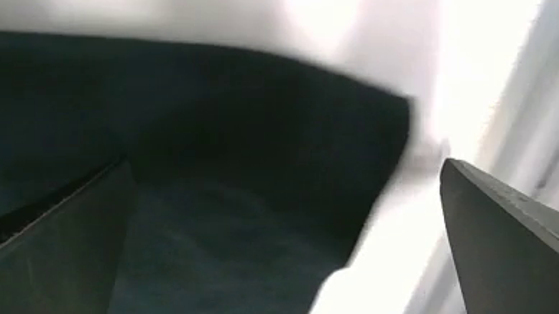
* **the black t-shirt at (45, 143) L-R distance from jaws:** 2.4in left
